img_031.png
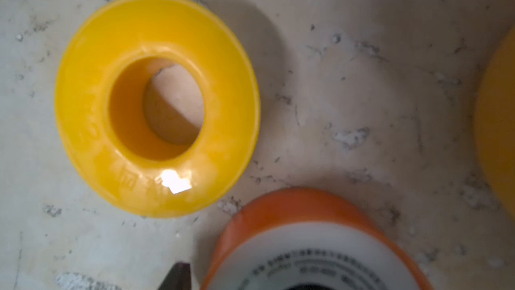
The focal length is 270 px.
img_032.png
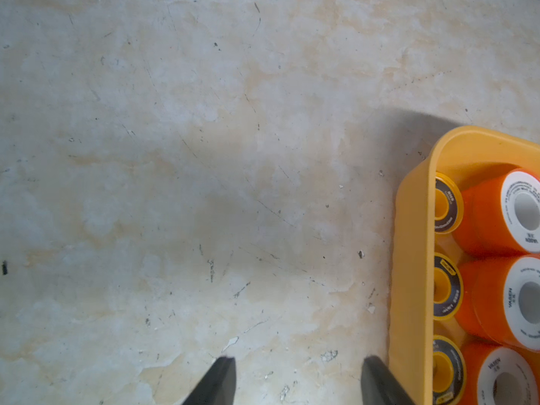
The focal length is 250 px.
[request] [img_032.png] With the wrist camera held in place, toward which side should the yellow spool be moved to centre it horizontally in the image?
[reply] Left
